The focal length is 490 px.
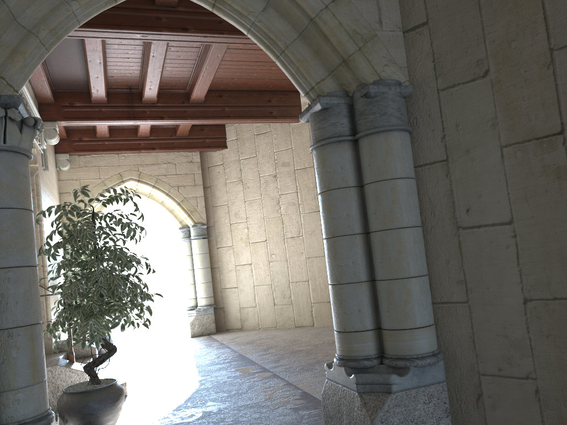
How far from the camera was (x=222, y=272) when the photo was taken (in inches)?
314

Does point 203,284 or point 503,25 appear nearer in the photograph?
point 503,25

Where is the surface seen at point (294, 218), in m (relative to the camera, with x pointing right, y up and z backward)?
(0.17, 0.25, -7.43)

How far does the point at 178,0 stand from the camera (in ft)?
12.9

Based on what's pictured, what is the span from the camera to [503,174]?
7.13 ft

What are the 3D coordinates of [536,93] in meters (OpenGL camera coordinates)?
(1.07, 0.60, -2.07)

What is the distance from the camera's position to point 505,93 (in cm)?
215

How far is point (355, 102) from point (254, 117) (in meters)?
4.35

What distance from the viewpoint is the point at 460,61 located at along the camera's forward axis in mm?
2285

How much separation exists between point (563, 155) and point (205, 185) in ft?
21.7

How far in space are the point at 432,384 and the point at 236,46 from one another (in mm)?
4223

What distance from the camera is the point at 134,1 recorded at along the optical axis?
3.93 meters

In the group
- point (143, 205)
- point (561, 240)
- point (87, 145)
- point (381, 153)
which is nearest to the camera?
point (561, 240)

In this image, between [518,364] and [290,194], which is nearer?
[518,364]

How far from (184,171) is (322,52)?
18.8 ft

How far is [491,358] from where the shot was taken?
2.23 m

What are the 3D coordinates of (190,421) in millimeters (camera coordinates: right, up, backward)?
(-612, -1221, -3218)

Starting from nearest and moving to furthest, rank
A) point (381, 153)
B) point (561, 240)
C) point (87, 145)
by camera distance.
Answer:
point (561, 240), point (381, 153), point (87, 145)

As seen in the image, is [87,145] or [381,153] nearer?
[381,153]

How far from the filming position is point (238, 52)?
5409mm

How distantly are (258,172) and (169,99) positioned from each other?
1.96m

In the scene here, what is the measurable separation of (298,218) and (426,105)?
5033 mm

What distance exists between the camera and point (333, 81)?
2432 millimetres
